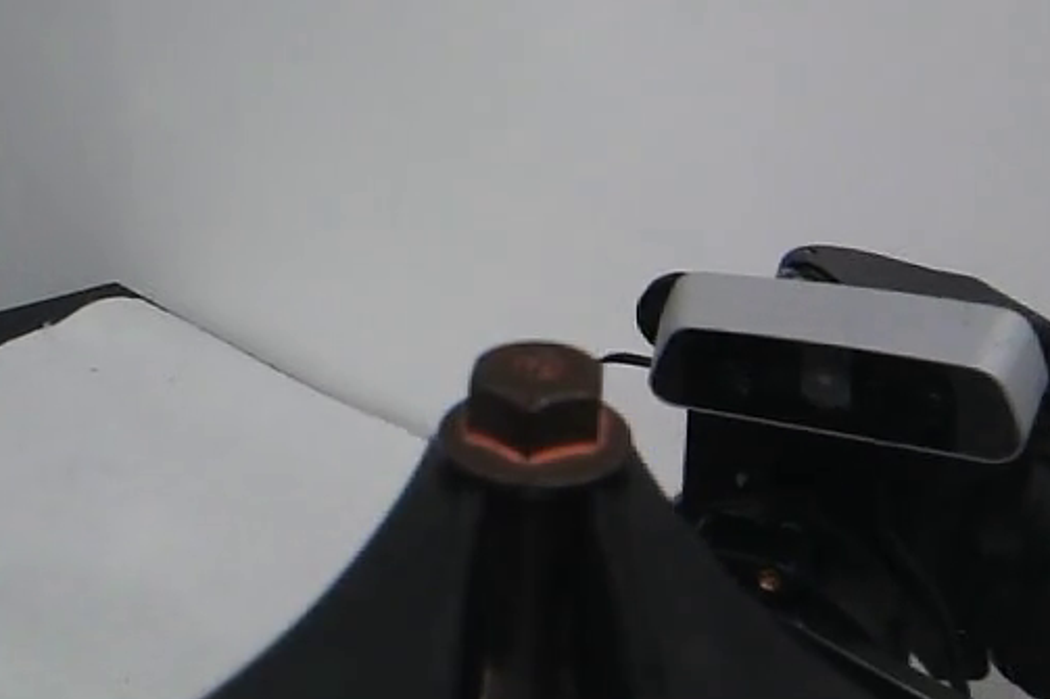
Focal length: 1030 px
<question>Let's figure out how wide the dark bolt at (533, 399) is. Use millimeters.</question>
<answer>13 millimeters.</answer>
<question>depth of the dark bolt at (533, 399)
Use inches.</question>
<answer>3.9 inches.</answer>
